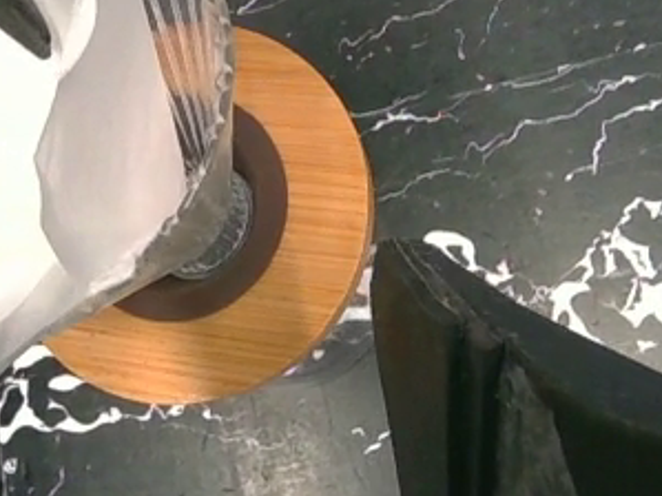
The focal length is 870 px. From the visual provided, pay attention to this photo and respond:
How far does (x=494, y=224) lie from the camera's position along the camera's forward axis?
0.352 m

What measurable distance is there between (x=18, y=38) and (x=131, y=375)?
0.089m

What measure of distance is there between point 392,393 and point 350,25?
26.2 cm

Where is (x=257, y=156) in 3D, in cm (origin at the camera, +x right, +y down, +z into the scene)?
(-1.9, -2.3, 21.9)

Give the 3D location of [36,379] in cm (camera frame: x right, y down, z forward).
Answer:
(-12.9, 5.8, 37.6)

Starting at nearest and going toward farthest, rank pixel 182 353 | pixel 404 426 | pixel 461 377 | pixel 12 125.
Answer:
pixel 461 377, pixel 404 426, pixel 12 125, pixel 182 353

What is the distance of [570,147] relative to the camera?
35.1 cm

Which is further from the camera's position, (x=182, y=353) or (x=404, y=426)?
(x=182, y=353)

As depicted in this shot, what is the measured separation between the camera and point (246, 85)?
22.3cm

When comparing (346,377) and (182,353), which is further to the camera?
(346,377)

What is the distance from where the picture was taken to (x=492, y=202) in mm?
353

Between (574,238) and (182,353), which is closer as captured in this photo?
(182,353)

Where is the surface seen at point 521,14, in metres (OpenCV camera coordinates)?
(0.078, -0.096, 0.362)

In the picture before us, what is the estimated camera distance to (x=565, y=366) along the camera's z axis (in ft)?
0.304

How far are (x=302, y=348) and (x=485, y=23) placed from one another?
205 mm

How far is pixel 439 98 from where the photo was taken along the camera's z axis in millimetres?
363

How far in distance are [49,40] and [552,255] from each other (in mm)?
228

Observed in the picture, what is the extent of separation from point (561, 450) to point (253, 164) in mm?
149

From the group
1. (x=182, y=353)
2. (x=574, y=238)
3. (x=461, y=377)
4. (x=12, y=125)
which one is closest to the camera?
(x=461, y=377)

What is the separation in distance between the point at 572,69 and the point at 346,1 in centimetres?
9.8

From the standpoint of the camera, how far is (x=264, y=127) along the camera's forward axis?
220 mm

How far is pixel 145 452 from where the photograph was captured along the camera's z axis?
1.191 feet

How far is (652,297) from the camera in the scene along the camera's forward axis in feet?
1.112
